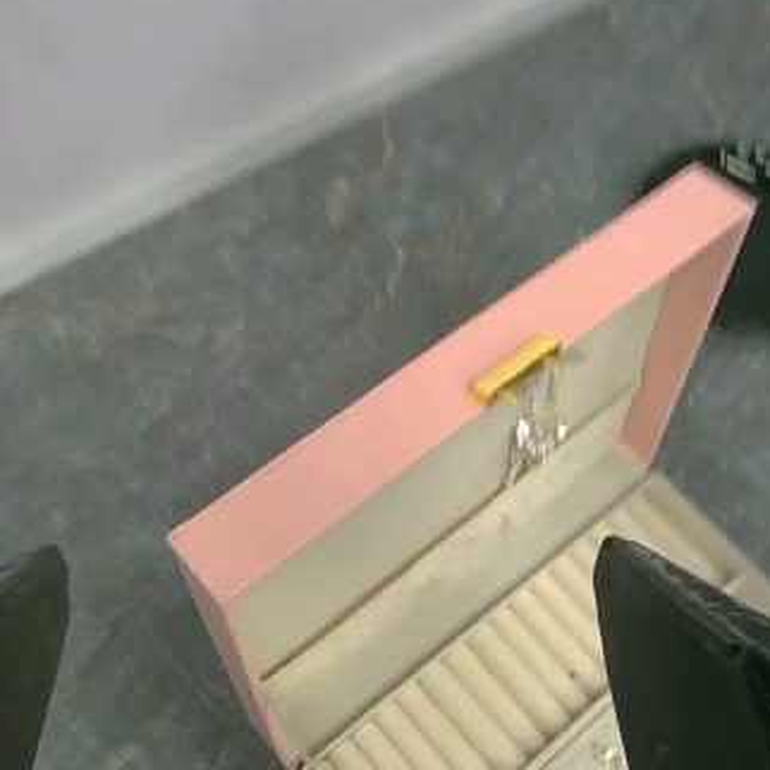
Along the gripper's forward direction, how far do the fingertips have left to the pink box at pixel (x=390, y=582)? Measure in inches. 4.8
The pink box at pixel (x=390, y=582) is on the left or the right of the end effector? right
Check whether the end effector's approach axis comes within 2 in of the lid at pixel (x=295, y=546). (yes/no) no
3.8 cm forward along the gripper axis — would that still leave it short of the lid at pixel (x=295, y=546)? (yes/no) yes
